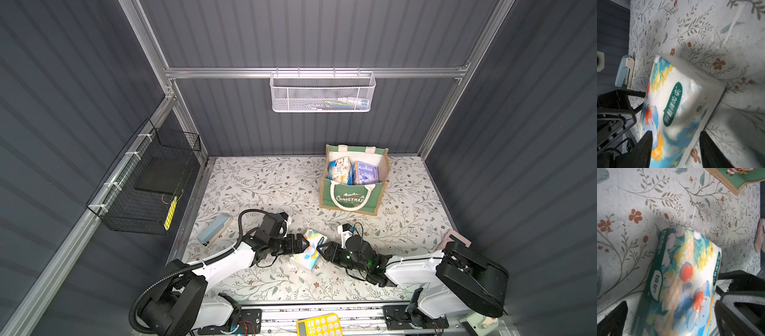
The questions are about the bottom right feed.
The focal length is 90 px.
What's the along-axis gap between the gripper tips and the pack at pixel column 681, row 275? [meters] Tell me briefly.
0.015 metres from the fingertips.
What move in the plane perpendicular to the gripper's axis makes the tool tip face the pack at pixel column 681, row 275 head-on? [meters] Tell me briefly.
You'd go 0.011 metres right and 0.023 metres up.
